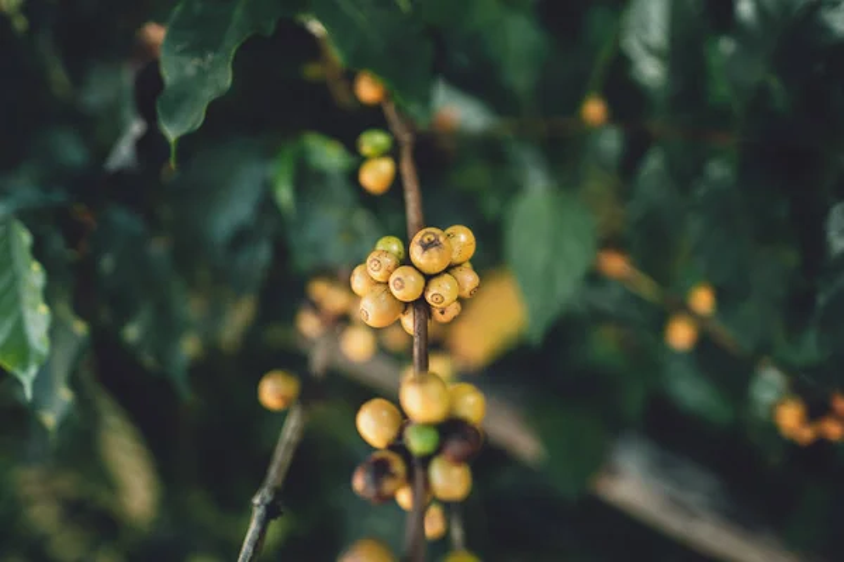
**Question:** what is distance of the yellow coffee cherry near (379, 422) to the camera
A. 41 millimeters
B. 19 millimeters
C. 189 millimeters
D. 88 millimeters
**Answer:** C. 189 millimeters

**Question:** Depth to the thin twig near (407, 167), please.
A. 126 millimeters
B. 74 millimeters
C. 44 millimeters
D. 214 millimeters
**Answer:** D. 214 millimeters

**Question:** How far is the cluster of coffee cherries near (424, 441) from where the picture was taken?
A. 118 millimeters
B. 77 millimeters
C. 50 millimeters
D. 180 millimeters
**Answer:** D. 180 millimeters

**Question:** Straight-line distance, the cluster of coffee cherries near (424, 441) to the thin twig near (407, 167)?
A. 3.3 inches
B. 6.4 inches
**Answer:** A. 3.3 inches

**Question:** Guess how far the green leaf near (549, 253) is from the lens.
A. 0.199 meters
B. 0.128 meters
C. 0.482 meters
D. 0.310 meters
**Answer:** D. 0.310 meters

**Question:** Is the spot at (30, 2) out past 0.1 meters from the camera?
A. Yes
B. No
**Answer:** A. Yes

